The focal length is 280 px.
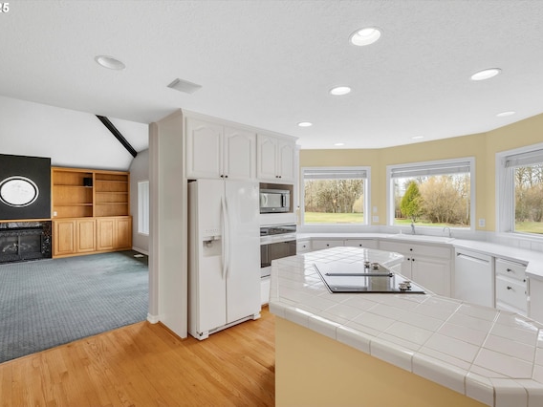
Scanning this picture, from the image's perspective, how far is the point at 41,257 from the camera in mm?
6519

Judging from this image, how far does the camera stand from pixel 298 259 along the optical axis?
229 centimetres

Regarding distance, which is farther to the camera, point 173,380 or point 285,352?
point 173,380

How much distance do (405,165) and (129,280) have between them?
5163mm

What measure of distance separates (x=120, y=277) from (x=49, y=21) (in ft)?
15.2

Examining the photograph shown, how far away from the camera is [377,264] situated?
6.55 feet

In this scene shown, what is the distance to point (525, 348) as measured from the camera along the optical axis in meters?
0.92

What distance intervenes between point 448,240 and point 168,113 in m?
3.96

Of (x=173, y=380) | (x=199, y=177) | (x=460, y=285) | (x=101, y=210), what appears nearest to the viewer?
(x=173, y=380)

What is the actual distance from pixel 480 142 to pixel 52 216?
28.9 ft

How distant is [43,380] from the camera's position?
2195mm

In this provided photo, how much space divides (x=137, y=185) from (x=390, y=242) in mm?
6408

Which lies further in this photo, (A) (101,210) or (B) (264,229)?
(A) (101,210)

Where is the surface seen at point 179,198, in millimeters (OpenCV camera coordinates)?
(-952, -55, 2865)

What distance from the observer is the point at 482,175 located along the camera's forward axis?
152 inches

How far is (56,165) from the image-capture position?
22.5 ft

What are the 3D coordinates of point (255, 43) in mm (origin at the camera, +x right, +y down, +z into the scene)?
(-91, -927, 1607)

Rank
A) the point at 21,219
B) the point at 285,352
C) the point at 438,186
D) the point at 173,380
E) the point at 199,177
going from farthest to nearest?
the point at 21,219
the point at 438,186
the point at 199,177
the point at 173,380
the point at 285,352

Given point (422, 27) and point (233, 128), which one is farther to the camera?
point (233, 128)

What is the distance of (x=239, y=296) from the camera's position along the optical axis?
313 centimetres

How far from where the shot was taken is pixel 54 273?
5355 mm

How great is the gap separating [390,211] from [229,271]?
3.12 m

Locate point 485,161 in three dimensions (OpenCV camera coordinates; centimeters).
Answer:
(295, -57, 383)
